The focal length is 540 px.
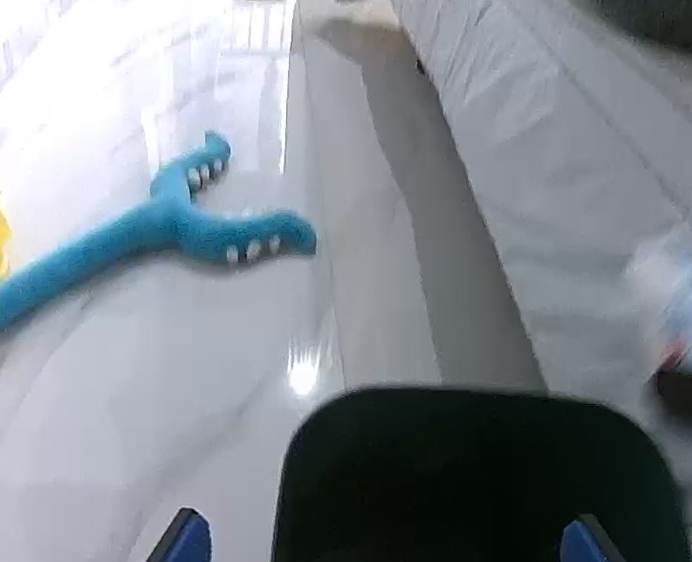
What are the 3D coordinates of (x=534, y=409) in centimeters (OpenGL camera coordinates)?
(10.4, -6.9, -27.8)

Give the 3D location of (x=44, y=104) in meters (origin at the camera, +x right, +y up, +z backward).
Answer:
(-0.613, 0.386, -0.936)

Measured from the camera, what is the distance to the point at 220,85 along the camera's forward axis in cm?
101.0

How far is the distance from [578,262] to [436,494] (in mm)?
204

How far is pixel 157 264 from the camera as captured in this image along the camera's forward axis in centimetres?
67.5

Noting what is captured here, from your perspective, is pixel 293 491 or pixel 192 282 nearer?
pixel 293 491

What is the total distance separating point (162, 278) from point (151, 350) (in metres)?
0.110

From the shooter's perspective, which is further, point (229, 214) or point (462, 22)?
point (229, 214)

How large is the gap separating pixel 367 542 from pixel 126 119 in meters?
0.830

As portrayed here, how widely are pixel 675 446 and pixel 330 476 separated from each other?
209mm

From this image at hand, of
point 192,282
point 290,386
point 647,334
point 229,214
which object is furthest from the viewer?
point 229,214

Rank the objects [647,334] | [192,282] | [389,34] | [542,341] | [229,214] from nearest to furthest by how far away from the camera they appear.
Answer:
1. [647,334]
2. [542,341]
3. [192,282]
4. [229,214]
5. [389,34]

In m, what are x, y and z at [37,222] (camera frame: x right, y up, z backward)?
(-0.459, 0.104, -0.706)

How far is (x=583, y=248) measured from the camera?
0.361 meters

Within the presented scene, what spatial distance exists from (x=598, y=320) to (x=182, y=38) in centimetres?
117.6

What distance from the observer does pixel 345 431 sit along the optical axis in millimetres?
274

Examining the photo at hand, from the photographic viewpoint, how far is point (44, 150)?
0.828 metres

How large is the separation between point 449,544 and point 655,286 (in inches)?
15.28

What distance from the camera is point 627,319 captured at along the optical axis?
30.6 centimetres

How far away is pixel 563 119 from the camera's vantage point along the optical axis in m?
0.396

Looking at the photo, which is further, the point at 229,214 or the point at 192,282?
the point at 229,214

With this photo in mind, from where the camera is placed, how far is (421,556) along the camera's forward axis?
0.439 meters

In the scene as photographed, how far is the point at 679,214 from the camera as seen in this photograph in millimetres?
281
